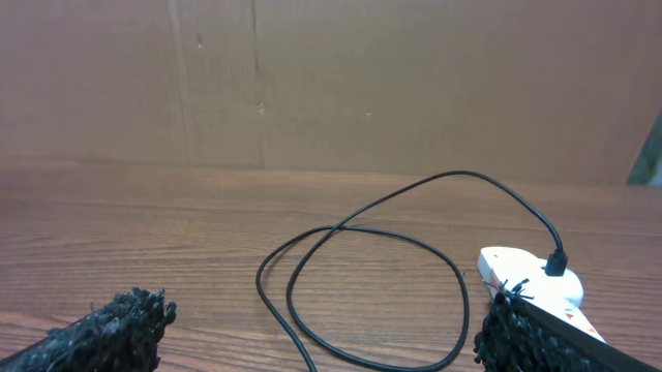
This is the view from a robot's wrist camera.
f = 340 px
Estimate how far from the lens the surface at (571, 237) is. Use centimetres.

Close to 45.2 cm.

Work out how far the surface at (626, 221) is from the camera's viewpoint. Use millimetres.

Around 489 mm.

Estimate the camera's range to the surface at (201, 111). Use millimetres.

Its depth is about 615 mm.

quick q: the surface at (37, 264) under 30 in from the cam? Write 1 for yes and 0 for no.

1

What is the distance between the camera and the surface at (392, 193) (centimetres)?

That's 56.1 cm.

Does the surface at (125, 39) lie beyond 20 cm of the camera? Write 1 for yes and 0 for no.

1

